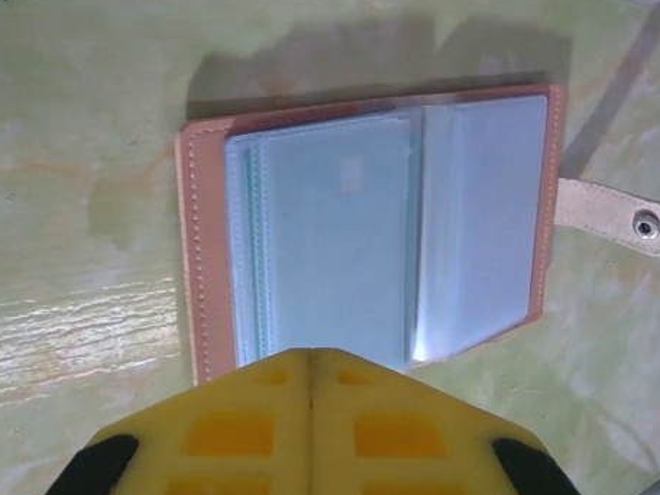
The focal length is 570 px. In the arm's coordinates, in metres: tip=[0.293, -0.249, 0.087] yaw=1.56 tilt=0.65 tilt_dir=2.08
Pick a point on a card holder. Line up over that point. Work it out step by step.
Card holder: pixel (335, 240)
Spot straight below the gripper: (165, 227)
Offset right in the picture ≈ 0.049 m
Offset up in the picture ≈ -0.009 m
Picture right, in the arm's axes = (cos(yaw), sin(yaw)) = (cos(1.56), sin(1.56)) = (0.011, 1.000)
Picture up, in the arm's axes = (-sin(yaw), cos(yaw)) = (-1.000, 0.011)
Move = offset right * picture right + offset up * picture up = 0.049 * (0.011, 1.000) + (-0.009) * (-1.000, 0.011) = (0.010, 0.049) m
New position = tip + move = (0.293, -0.249) + (0.010, 0.049) = (0.303, -0.200) m
Distance to move = sqrt(0.010^2 + 0.049^2) = 0.050 m
Lined up before the move (within 0.02 m)? 0.050 >= 0.02, so no
